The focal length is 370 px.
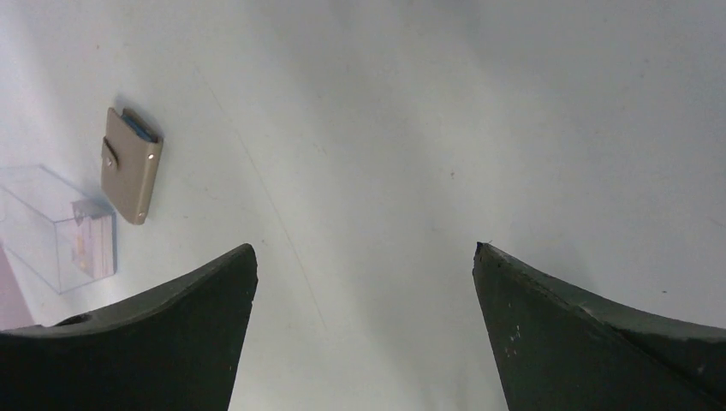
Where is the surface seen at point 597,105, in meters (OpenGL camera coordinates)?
(0.119, 0.052, -0.188)

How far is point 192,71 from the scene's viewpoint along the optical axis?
0.333 m

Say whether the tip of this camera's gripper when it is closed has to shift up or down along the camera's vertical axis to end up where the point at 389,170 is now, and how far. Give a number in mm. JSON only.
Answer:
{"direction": "up", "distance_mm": 42}

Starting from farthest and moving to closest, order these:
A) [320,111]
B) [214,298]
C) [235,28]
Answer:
[235,28]
[320,111]
[214,298]

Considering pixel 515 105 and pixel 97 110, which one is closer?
pixel 515 105

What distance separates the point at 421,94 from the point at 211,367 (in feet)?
0.625

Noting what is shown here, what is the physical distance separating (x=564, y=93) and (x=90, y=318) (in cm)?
21.8

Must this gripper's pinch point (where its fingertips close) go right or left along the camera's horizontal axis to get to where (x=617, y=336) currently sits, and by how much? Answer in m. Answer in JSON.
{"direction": "right", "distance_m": 0.045}

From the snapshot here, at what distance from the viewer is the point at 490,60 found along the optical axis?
0.209 m

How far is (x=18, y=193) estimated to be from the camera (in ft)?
1.932

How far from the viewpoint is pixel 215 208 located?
1.161ft

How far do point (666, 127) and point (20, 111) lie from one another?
0.736m

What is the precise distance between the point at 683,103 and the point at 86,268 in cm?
58.9

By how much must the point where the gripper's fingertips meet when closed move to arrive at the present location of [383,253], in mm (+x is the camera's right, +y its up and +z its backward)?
(14, -17, -121)

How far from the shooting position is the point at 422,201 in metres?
0.247

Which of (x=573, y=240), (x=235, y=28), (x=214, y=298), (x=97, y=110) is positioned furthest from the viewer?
(x=97, y=110)

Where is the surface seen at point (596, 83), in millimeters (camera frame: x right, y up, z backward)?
(118, 63, -187)

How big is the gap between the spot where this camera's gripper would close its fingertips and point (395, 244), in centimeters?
11.7

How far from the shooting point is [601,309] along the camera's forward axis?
3.19 inches

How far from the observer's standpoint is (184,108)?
0.348m

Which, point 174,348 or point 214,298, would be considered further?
point 214,298

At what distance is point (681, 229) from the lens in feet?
0.595

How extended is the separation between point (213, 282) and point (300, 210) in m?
0.197

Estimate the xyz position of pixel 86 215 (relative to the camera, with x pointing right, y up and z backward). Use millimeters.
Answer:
(-340, -10, -442)

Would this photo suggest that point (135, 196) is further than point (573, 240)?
Yes

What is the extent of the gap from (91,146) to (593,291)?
21.20 inches

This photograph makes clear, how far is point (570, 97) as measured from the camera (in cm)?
19.3
